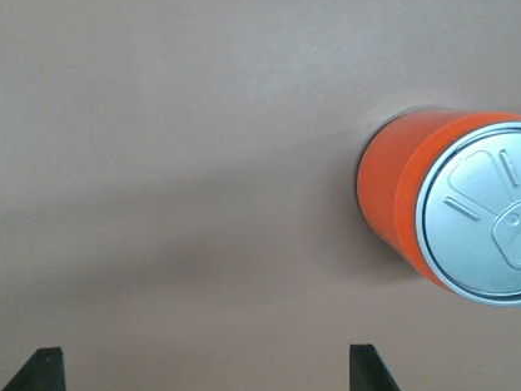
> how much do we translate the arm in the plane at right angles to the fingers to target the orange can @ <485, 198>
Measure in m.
Aiming the tool tip at the orange can @ <485, 198> without moving forward requires 0.228 metres right and 0.010 metres up.
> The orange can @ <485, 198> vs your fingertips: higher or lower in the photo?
The orange can @ <485, 198> is higher in the photo.
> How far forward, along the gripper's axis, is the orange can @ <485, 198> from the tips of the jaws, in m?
Counting only the direction the gripper points, the orange can @ <485, 198> is ahead of the jaw tips by 0.259 metres.
